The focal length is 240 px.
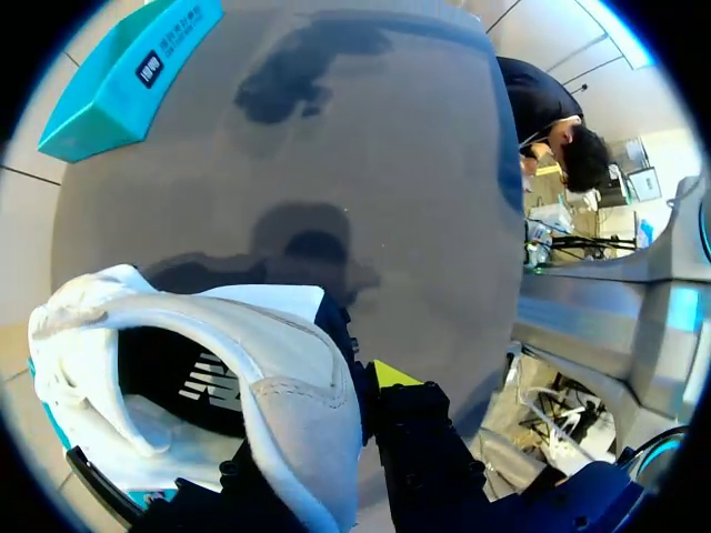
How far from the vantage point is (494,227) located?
0.309 meters

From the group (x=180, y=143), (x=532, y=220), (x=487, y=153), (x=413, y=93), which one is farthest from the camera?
(x=532, y=220)

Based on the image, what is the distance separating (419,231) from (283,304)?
8.70 inches

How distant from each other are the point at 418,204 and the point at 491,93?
330 millimetres

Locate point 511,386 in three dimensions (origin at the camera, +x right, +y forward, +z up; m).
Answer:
(1.162, 1.285, -0.847)

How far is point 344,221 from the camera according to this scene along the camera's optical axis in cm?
27.2

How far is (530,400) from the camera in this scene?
53.48 inches

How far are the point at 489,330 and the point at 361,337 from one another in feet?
0.677

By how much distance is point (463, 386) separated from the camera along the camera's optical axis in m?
0.315

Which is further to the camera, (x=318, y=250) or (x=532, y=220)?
(x=532, y=220)

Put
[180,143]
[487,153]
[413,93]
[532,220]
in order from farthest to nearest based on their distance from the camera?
[532,220]
[487,153]
[413,93]
[180,143]

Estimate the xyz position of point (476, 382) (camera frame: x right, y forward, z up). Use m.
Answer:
(0.203, 0.319, -0.183)

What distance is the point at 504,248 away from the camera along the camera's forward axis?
1.031 feet

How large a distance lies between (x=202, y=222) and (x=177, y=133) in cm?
15.8

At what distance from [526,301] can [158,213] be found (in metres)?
0.866

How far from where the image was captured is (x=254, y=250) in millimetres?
256

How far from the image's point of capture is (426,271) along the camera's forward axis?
0.958 feet

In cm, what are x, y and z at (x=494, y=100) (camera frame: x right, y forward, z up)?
(27.8, 30.5, 33.7)

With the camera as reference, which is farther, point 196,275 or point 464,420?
point 464,420

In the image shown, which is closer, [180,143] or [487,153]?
[180,143]

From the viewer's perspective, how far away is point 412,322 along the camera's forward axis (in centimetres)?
29.3

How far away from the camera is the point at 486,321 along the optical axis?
12.38 inches

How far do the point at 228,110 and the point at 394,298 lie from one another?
347mm
